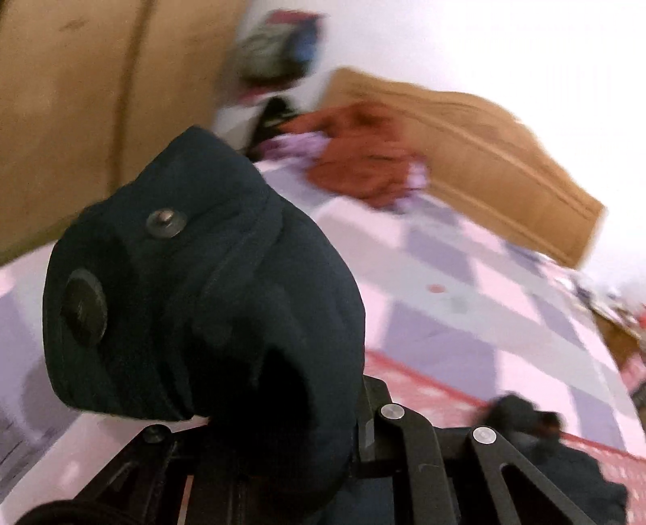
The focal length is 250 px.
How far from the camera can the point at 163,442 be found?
5.5cm

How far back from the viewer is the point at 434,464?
0.047 metres

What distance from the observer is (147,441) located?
5.1 cm

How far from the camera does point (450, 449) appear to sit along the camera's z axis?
57 mm

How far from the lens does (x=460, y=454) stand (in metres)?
0.054

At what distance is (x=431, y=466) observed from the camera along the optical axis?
47mm

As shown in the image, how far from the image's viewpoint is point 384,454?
6.0 cm

